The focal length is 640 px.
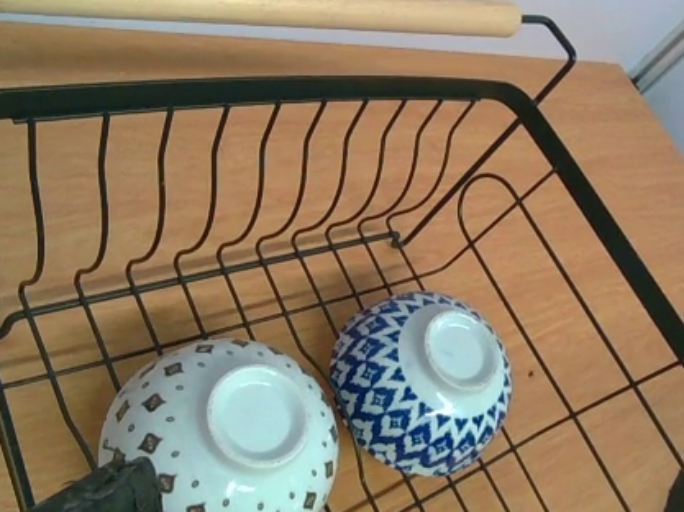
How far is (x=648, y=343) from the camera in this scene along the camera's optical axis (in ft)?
1.824

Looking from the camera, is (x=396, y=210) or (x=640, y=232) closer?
(x=396, y=210)

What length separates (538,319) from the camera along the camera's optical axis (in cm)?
51.3

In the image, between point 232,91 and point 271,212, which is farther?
point 271,212

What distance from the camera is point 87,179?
412mm

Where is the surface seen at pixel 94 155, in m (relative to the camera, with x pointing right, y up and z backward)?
(-0.155, 0.063, -0.423)

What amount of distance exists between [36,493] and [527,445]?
0.994ft

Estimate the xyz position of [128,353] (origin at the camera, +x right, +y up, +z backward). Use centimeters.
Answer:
(-11.4, -5.3, -35.9)

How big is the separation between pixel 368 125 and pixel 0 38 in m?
0.267

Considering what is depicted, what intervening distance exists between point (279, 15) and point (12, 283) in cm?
21.1

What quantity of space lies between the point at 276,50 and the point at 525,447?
0.374m

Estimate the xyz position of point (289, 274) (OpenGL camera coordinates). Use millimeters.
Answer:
(-34, -13, -434)

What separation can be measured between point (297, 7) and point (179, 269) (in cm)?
19.1

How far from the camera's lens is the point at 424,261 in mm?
492

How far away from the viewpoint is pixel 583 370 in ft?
1.649

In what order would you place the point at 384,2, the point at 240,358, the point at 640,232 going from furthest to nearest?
the point at 640,232, the point at 240,358, the point at 384,2

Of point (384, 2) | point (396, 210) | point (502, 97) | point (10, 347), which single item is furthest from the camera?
point (396, 210)

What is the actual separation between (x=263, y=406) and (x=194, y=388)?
3.2 centimetres

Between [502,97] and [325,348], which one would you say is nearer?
[502,97]

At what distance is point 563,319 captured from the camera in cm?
52.5

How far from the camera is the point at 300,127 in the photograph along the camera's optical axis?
514mm

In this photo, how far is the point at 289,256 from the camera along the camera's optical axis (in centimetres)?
43.3

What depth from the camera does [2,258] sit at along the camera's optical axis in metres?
0.364
